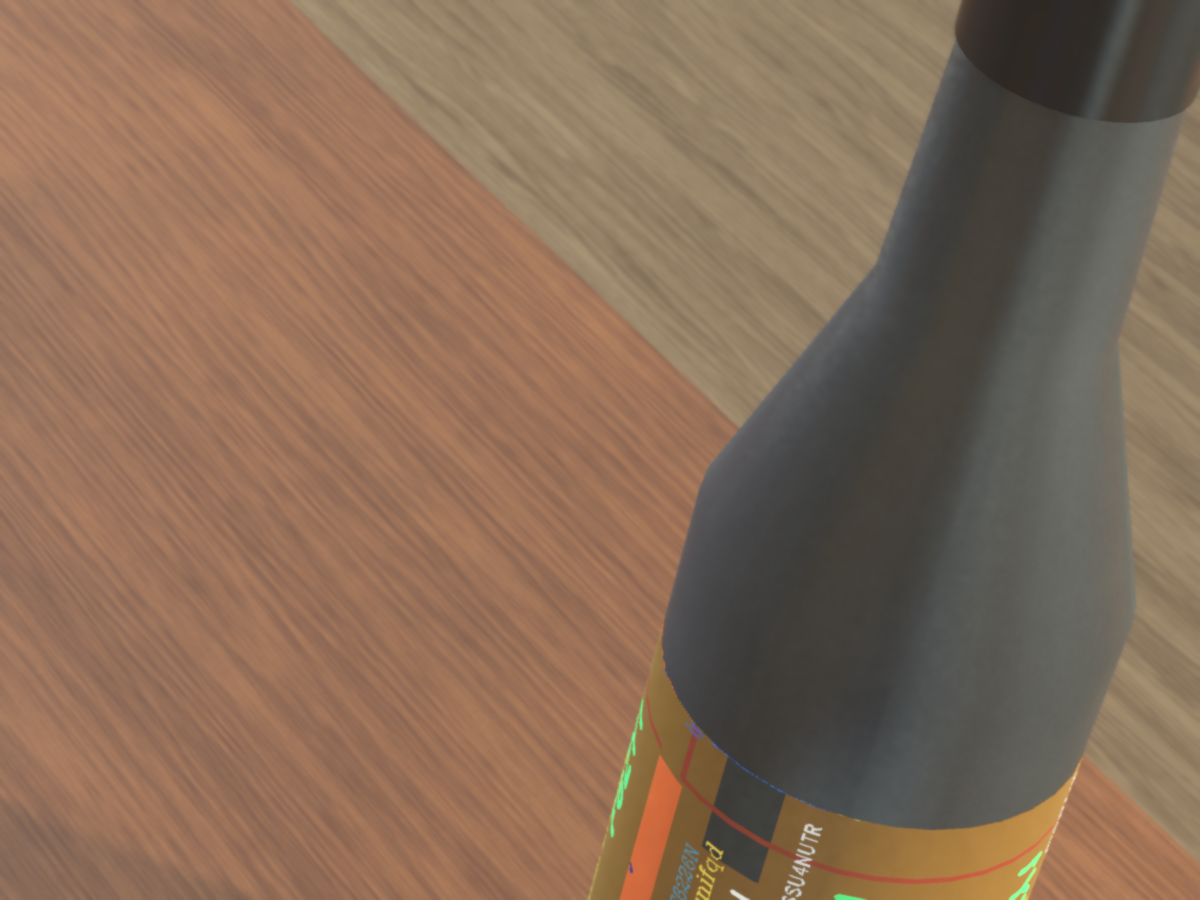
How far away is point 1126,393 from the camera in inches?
77.27

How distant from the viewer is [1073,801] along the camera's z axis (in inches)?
23.72

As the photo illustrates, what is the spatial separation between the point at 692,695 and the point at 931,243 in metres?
0.074

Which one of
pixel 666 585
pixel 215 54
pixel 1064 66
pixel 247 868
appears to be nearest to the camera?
pixel 1064 66

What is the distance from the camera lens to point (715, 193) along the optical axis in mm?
2057

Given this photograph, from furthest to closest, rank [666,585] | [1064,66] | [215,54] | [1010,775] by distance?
[215,54] > [666,585] > [1010,775] > [1064,66]

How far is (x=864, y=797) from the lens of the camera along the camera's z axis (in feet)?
1.347

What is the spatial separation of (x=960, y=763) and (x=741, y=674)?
3.0 cm

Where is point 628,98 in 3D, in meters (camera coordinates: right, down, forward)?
(0.019, -0.235, 2.132)

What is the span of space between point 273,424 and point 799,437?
0.858 feet

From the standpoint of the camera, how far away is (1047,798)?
0.423 m

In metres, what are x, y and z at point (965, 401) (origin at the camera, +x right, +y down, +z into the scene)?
(0.045, -0.006, 0.389)

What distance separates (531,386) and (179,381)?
7.5 centimetres

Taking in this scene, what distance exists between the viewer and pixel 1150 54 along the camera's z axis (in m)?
0.363

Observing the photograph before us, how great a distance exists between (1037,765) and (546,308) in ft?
0.993

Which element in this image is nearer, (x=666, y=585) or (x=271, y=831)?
(x=271, y=831)

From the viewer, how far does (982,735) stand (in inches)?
15.95

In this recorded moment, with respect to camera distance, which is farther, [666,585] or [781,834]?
[666,585]

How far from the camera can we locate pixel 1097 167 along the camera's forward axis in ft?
1.219

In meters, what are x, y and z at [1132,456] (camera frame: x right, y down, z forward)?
(0.319, 0.004, 1.909)

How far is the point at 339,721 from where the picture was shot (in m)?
0.581

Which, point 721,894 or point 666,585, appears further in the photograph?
point 666,585
